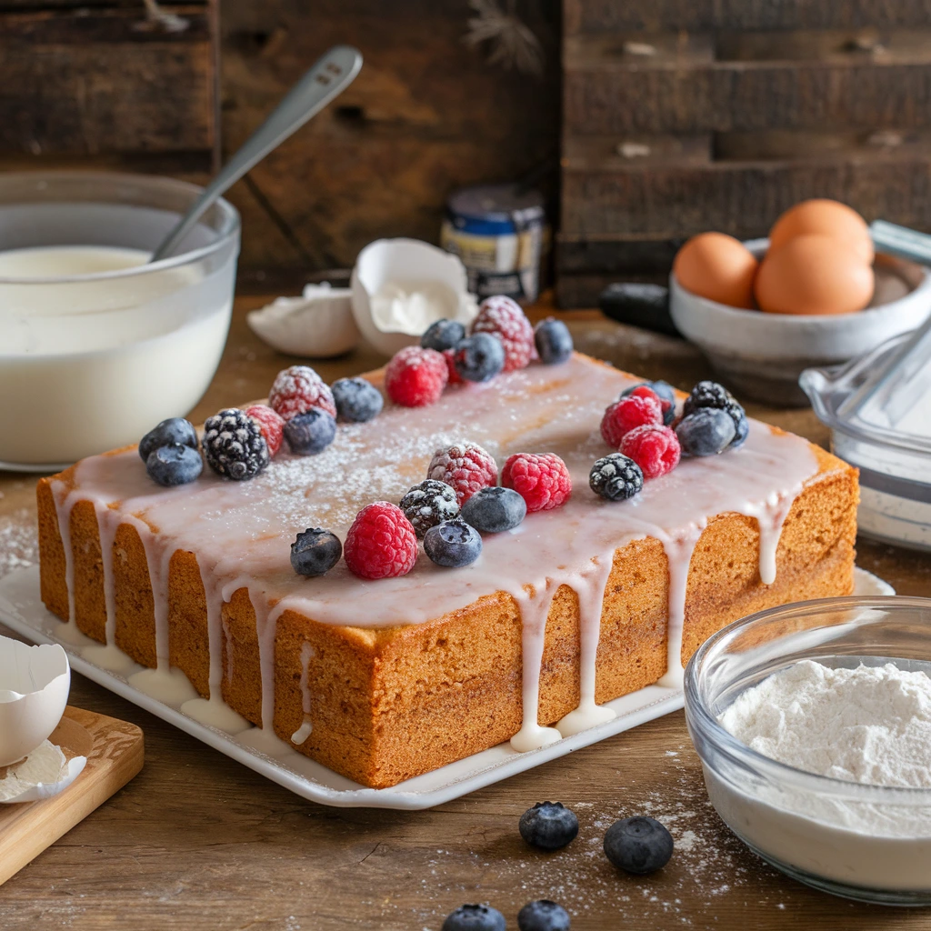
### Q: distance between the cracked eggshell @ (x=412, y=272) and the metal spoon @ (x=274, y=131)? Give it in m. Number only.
0.104

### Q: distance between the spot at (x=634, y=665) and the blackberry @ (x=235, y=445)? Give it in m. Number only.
0.143

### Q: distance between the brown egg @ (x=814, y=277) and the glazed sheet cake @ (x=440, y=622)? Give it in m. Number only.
0.282

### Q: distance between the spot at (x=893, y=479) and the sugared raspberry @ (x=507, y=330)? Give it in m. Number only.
0.145

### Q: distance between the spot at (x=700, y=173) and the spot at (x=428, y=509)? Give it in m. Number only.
0.348

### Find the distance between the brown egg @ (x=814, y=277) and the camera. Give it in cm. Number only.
80.9

